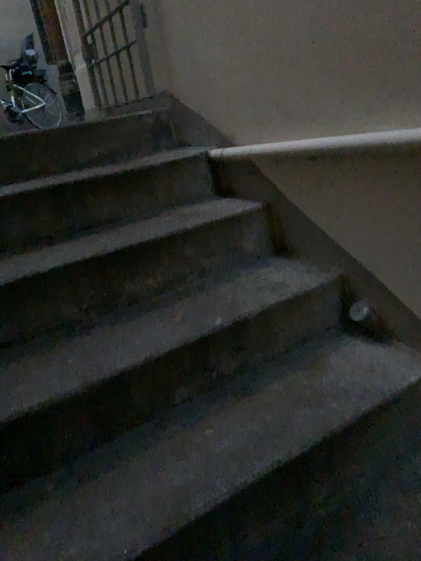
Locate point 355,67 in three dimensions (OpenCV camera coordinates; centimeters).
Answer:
(35, -49, 112)

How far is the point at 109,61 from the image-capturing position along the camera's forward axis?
241 centimetres

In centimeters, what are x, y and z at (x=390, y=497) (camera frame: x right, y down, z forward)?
(41, 51, 106)

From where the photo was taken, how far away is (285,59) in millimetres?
1312

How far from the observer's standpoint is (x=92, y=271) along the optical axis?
1.32 m

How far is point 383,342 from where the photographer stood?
4.39 feet

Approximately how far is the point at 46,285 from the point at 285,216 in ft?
2.63

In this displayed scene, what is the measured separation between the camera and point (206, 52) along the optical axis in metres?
1.66

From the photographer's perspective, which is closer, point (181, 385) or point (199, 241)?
point (181, 385)

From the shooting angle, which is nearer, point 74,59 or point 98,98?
point 98,98

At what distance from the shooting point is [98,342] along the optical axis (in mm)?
1195

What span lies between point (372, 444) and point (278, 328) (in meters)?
0.37

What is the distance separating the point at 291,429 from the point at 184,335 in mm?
341

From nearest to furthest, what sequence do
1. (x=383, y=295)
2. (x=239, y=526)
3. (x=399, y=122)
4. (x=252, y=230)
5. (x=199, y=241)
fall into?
(x=239, y=526), (x=399, y=122), (x=383, y=295), (x=199, y=241), (x=252, y=230)

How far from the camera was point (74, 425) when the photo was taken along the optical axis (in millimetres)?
1048

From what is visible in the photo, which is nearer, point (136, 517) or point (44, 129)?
point (136, 517)

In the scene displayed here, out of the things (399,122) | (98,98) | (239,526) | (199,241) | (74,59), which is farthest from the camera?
(74,59)

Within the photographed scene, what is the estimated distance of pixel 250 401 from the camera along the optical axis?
1.16 meters

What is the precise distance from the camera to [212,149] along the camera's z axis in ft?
5.59

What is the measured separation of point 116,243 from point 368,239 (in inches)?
28.3

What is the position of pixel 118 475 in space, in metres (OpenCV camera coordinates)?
(-0.19, 0.42, 0.98)

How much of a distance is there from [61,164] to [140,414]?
3.64ft

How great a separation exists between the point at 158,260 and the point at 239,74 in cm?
67
